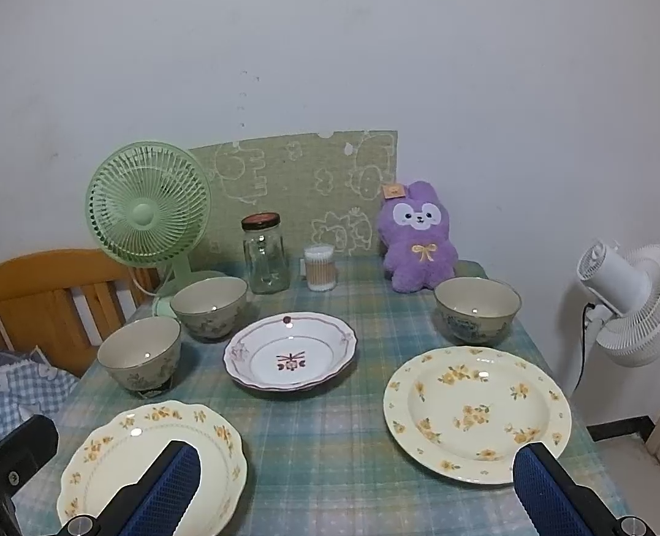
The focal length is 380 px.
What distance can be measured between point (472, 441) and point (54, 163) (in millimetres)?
1017

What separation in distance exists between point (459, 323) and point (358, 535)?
295mm

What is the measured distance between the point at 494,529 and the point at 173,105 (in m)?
0.86

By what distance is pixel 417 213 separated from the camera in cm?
67.5

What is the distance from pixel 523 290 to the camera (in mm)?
814

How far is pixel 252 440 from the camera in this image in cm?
37.0

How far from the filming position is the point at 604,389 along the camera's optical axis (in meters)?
0.94

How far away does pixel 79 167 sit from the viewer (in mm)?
732

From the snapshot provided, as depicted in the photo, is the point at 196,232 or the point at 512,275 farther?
the point at 512,275

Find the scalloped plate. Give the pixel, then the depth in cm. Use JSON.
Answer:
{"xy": [127, 453], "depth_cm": 33.9}

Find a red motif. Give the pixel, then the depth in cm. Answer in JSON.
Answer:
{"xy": [292, 359], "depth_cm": 49.6}

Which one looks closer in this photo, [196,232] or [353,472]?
[353,472]

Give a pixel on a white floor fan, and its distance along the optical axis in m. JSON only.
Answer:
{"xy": [633, 302], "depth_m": 0.584}

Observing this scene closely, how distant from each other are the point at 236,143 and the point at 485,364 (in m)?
0.61

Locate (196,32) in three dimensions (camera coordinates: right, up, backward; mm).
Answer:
(-272, 491, -626)

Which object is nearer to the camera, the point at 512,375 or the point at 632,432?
the point at 512,375

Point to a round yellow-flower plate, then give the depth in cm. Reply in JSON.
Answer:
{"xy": [476, 414], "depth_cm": 36.9}

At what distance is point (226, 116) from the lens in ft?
2.30

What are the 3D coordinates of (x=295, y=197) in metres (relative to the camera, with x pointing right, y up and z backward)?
(-0.070, 0.145, -0.765)

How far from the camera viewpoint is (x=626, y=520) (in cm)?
5.2

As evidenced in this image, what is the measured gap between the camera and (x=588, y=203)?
0.72 metres
